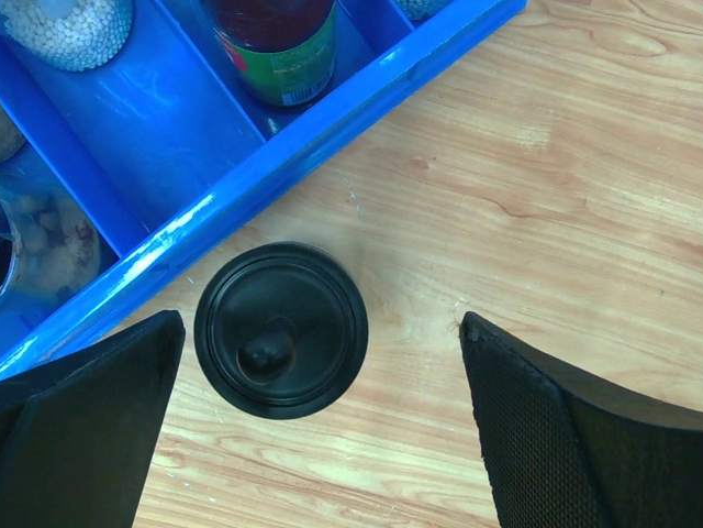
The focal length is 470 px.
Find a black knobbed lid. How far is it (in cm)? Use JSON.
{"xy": [311, 338], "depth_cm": 16.1}
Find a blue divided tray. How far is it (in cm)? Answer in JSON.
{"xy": [173, 156], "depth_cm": 26.7}
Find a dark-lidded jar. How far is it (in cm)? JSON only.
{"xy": [276, 33], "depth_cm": 17.2}
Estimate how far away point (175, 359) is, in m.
0.15
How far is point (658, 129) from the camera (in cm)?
26.9
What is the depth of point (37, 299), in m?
0.21
